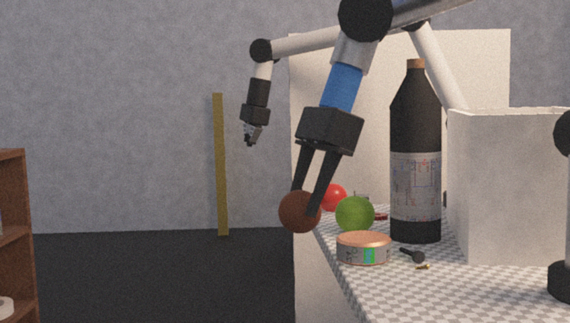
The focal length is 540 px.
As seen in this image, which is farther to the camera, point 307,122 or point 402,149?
point 402,149

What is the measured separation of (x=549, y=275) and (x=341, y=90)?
343mm

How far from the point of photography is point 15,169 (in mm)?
1276

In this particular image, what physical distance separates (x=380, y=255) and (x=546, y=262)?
23.7 centimetres

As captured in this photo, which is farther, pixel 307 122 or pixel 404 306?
pixel 307 122

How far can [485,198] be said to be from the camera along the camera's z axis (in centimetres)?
77.8

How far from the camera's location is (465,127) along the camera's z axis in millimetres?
816

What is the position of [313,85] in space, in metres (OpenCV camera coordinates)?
(0.076, -0.201, 1.429)

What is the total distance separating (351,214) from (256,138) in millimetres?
491

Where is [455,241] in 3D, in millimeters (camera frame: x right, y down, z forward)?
(292, 136, 920)

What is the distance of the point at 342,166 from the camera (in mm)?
1461

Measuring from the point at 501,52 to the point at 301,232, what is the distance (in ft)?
3.383

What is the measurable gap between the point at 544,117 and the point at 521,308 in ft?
0.906

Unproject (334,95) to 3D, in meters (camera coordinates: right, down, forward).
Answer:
(0.063, -0.084, 0.680)

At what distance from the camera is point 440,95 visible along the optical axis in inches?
45.77

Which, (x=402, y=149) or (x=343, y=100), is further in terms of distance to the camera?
(x=402, y=149)

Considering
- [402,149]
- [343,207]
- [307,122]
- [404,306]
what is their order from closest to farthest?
[404,306] < [307,122] < [402,149] < [343,207]

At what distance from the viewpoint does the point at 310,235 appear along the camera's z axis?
147.7 centimetres

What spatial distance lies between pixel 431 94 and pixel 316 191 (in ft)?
1.119

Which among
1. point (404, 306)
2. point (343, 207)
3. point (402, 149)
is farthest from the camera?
point (343, 207)

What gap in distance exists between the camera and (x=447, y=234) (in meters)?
0.965

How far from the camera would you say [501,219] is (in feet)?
2.552

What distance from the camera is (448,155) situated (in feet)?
3.452
